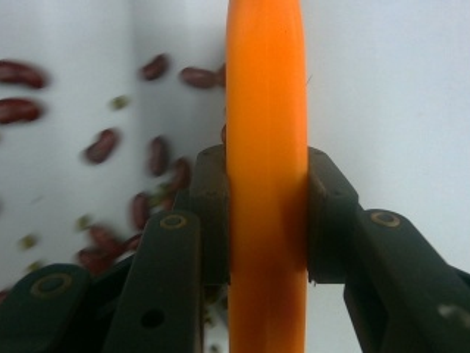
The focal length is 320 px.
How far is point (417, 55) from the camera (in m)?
0.206
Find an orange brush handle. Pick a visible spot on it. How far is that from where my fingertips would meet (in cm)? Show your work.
Where the fingertips would meet: pixel (261, 201), depth ≈ 11.2 cm
Orange brush handle: pixel (268, 146), depth ≈ 7.6 cm
Forward = object depth - fingertip depth = 7.6 - 11.2 = -3.6 cm
Right of the fingertips ≈ -0.1 cm
Down from the fingertips ≈ -1.6 cm
Distance = √(forward² + right² + down²) = √((-3.6)² + (-0.1)² + (-1.6)²) = 3.9 cm
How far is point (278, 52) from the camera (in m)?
0.076
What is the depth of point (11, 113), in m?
0.112
